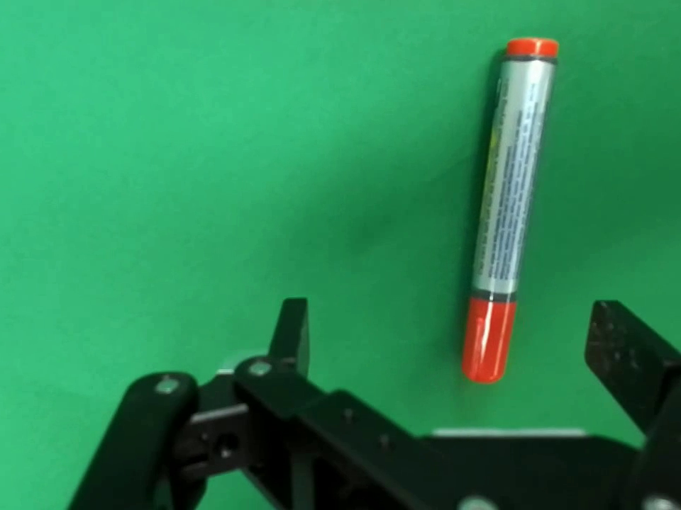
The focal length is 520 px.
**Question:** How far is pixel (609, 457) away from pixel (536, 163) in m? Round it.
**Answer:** 0.12

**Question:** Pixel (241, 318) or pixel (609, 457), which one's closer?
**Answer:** pixel (609, 457)

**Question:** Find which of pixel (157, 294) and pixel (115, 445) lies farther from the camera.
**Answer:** pixel (157, 294)

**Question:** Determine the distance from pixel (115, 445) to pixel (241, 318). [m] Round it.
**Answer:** 0.12

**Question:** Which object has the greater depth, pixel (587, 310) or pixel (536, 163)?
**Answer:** pixel (587, 310)

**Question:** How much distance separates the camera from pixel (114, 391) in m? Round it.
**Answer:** 0.22

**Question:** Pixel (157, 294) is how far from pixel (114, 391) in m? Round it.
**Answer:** 0.05

